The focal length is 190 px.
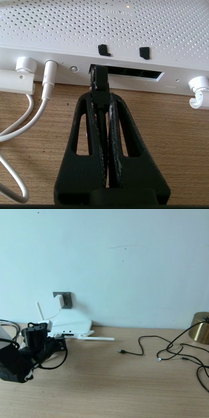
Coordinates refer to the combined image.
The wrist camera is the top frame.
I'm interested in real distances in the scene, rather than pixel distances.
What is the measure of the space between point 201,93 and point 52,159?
4.48 inches

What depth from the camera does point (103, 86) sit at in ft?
0.390

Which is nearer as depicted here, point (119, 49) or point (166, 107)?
point (119, 49)

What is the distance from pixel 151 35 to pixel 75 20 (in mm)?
59

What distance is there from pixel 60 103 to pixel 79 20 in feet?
0.214

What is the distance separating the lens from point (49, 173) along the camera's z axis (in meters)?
0.115

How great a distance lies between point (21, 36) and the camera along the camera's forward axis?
12.2 centimetres

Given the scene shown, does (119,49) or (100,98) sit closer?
(100,98)

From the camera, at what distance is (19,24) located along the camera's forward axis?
12.6cm

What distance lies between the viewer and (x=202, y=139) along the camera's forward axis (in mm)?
153

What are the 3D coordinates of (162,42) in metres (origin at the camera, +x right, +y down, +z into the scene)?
(0.043, -0.047, 0.147)

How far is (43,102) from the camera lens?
0.113 m

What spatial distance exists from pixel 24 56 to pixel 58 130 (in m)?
0.056

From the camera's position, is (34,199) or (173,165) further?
(173,165)

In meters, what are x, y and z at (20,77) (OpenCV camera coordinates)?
(-0.054, -0.018, 0.116)

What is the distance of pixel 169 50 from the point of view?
5.70 inches

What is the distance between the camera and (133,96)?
15.9 centimetres
